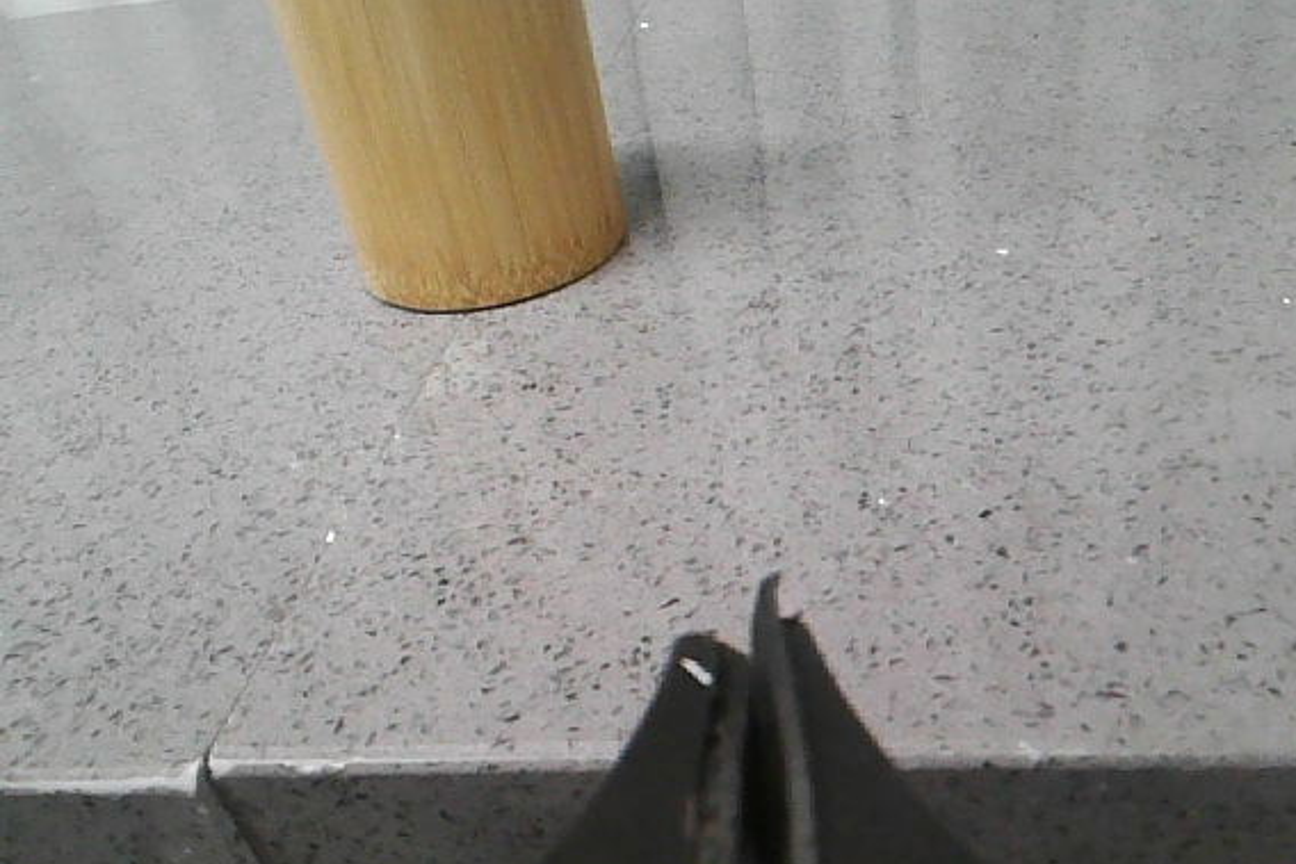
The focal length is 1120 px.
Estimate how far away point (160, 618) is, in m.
0.223
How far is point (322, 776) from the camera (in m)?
0.187
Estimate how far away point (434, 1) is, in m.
0.271
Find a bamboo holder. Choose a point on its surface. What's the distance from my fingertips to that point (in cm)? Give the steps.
Where the fingertips would meet: pixel (751, 717), depth ~ 11.7 cm
Bamboo holder: pixel (436, 83), depth ~ 28.0 cm
Ahead = object depth - fingertip depth = 28.0 - 11.7 = 16.3 cm
Right of the fingertips ~ -7.4 cm
Down from the fingertips ~ -11.3 cm
Straight-line distance = sqrt(ahead**2 + right**2 + down**2) = sqrt(16.3**2 + (-7.4)**2 + (-11.3)**2) = 21.2 cm
